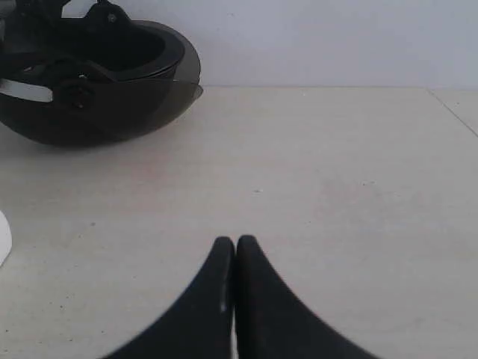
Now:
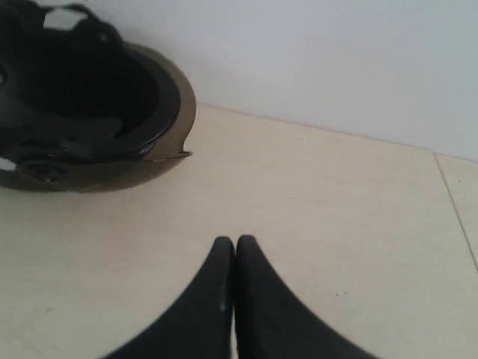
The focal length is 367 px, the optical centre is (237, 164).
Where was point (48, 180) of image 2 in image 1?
[80, 106]
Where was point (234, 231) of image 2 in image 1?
[254, 155]
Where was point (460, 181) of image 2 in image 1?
[459, 103]
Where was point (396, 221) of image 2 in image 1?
[407, 133]
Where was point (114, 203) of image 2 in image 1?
[140, 149]
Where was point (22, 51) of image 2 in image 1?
[46, 39]
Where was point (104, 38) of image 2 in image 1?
[113, 18]
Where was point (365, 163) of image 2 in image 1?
[365, 102]
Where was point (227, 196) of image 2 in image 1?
[242, 135]
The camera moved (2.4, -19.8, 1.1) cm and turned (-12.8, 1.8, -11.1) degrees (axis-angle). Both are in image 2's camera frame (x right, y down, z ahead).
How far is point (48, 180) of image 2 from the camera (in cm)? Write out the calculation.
Same point in image 1: (80, 106)
Lens distortion: small
With the camera's turn undone = (80, 106) rotated by (12.8, -1.8, 11.1) degrees = (78, -18)
Parallax in y = -18 - 180 = -198 px
Pixels from centre = -18 - 164 = -182 px
Depth = (focal length * move down - pixels from centre * move ahead) / parallax = (367 * (-19.8) - (-182) * 1.1) / (-198) = (-7266.6 - (-200.2)) / (-198) = -7066.4 / (-198) = 35.7 cm
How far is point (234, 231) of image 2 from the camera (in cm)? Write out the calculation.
Same point in image 1: (254, 155)
Lens distortion: small
With the camera's turn undone = (254, 155) rotated by (12.8, -1.8, 11.1) degrees = (252, 74)
Parallax in y = 74 - 231 = -157 px
Pixels from centre = 74 - 164 = -90 px
Depth = (focal length * move down - pixels from centre * move ahead) / parallax = (367 * (-19.8) - (-90) * 1.1) / (-157) = (-7266.6 - (-99)) / (-157) = -7167.6 / (-157) = 45.7 cm
